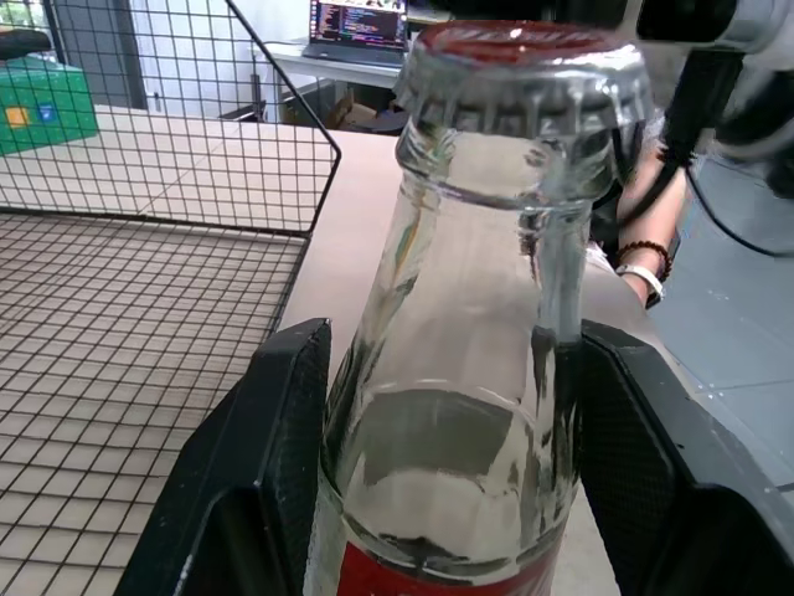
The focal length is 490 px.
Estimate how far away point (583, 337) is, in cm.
8.6
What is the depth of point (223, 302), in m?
0.318
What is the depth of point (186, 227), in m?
0.401
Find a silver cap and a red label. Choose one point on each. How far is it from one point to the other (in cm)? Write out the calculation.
Silver cap: pixel (489, 61), depth ≈ 6.7 cm
Red label: pixel (362, 577), depth ≈ 8.5 cm
Gap in the image plane ≈ 8.3 cm
Depth gap = 8.5 - 6.7 = 1.8 cm
Total distance = sqrt(gap in the image plane^2 + depth gap^2) = sqrt(8.3^2 + 1.8^2) = 8.5 cm
